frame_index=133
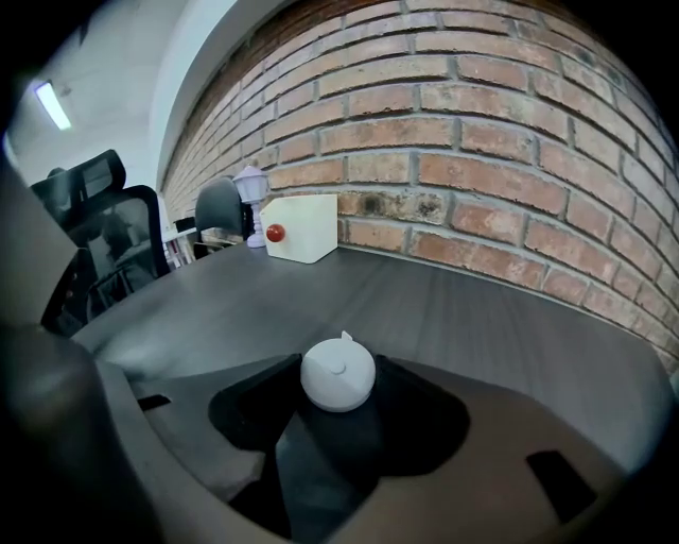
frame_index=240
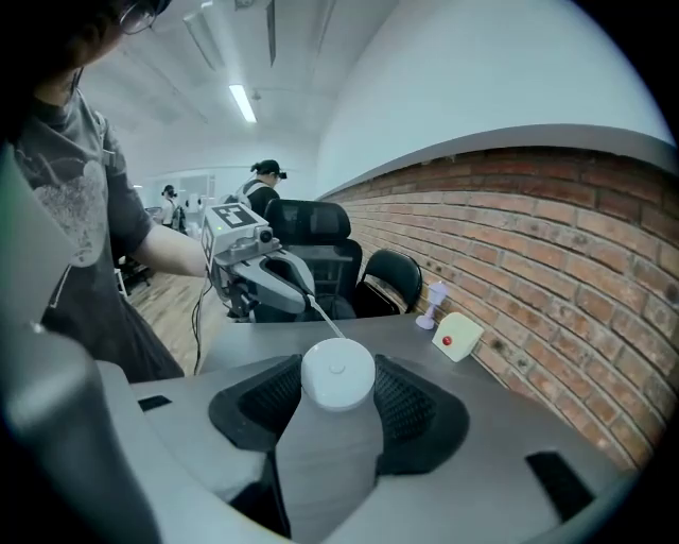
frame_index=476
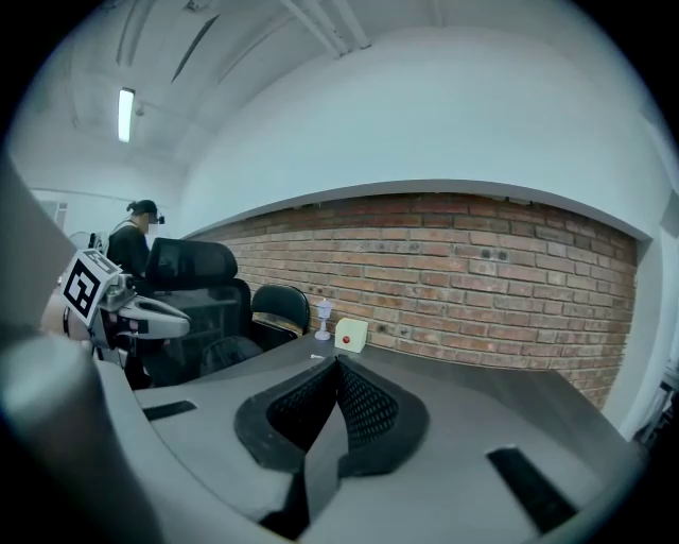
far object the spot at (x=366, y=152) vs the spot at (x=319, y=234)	the spot at (x=319, y=234)
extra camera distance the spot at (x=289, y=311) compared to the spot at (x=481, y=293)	36 cm
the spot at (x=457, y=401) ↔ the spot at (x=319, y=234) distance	89 cm
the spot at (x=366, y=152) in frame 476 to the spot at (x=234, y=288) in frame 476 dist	81 cm
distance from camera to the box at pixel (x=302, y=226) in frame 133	24 cm
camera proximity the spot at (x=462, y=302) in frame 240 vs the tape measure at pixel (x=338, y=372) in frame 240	the tape measure at pixel (x=338, y=372) in frame 240
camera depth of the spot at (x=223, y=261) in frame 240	17 cm
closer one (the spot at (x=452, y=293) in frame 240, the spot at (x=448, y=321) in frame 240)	the spot at (x=448, y=321) in frame 240
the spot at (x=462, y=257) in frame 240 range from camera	50 cm
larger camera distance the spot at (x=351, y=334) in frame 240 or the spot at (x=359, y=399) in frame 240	the spot at (x=351, y=334) in frame 240
